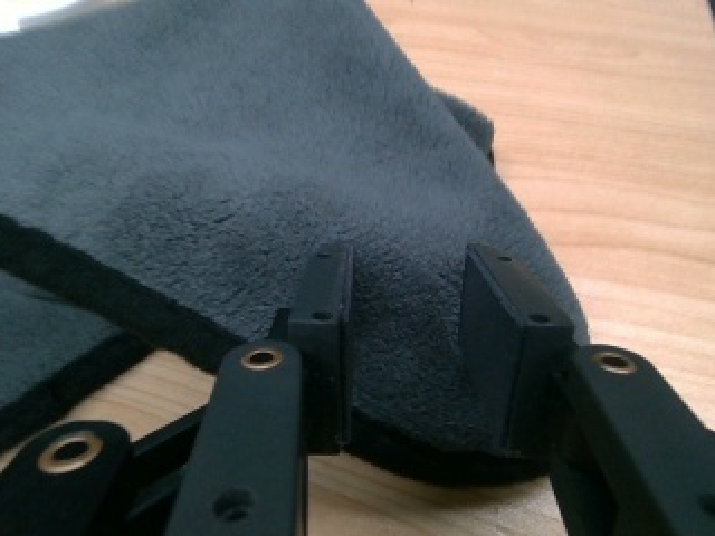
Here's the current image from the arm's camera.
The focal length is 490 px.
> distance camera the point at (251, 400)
Close to 6.1 centimetres.
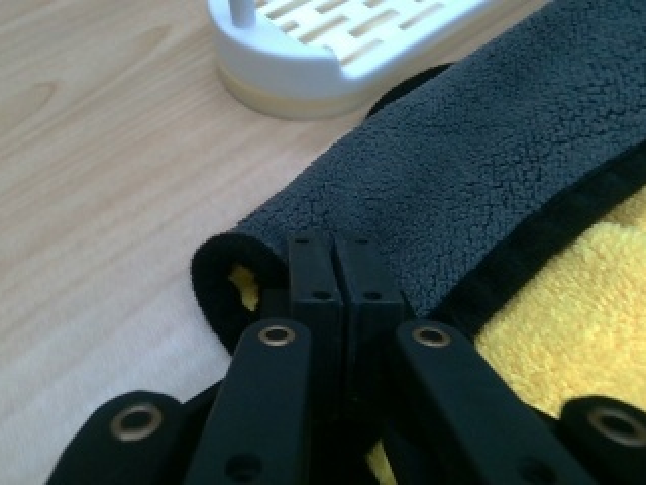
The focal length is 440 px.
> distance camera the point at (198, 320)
Close to 10.7 centimetres.
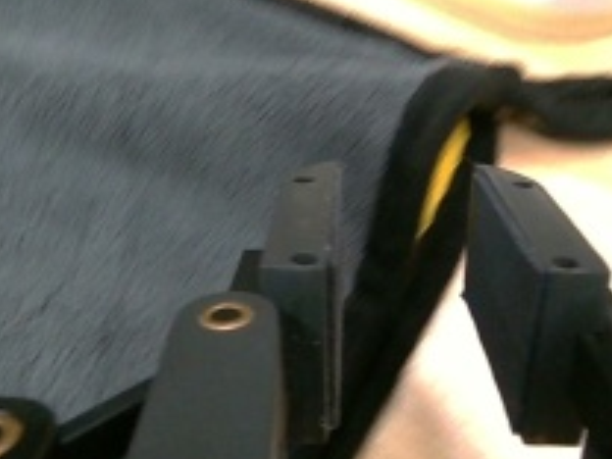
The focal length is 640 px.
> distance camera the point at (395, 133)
Close to 12.5 centimetres.
